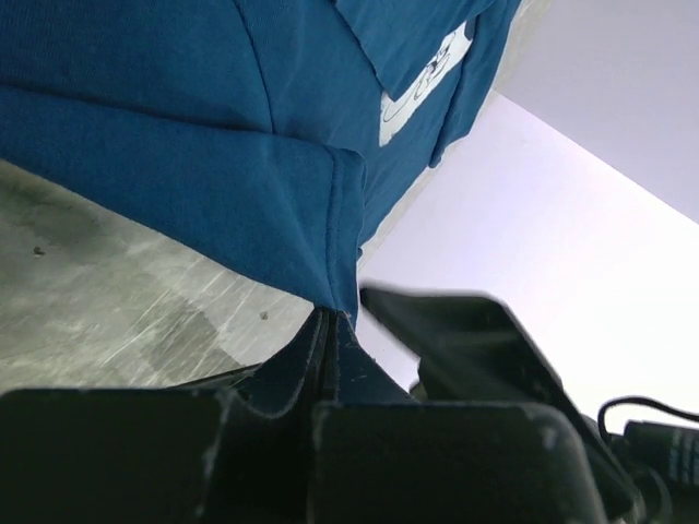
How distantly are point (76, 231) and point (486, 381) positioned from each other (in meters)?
0.153

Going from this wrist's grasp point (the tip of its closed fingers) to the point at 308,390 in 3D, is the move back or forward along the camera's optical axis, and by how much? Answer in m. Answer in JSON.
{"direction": "back", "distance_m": 0.072}

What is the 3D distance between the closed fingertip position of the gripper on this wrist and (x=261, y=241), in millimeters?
41

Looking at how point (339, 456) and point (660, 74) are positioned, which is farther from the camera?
point (660, 74)

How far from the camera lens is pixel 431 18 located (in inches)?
9.93

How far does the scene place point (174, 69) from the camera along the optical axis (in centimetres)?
12.1

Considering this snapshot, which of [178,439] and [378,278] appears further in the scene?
[378,278]

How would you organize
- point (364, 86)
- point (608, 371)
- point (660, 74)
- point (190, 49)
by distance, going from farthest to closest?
point (608, 371)
point (660, 74)
point (364, 86)
point (190, 49)

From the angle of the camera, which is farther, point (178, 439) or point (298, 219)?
point (298, 219)

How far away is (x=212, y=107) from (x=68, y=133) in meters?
0.053

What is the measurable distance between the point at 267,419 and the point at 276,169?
14.7 cm

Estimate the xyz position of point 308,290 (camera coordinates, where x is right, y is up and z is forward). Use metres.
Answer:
(-0.016, -0.011, 0.173)

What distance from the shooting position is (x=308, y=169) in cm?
19.8

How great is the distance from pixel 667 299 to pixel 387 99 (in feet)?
2.740

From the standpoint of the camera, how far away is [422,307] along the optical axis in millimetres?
183

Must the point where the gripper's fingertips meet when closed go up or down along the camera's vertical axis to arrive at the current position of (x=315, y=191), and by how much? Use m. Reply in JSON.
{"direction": "up", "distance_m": 0.052}

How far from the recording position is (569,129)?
34.85 inches

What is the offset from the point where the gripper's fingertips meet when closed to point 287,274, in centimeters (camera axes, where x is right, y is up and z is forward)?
(-1.8, 1.4, 2.2)

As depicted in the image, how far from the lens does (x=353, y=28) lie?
0.188 m

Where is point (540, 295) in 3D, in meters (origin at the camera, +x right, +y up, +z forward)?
(0.385, -0.061, 0.854)

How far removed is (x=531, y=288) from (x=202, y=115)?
2.730 feet

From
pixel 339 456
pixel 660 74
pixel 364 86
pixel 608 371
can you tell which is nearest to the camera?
pixel 339 456

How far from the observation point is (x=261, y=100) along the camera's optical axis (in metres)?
0.165

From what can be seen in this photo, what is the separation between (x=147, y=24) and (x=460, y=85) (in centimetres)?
41.4

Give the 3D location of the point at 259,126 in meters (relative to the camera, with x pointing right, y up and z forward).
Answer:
(-0.036, 0.056, 0.173)

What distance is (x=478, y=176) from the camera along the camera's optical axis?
90.0 centimetres

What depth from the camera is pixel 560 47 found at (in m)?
0.734
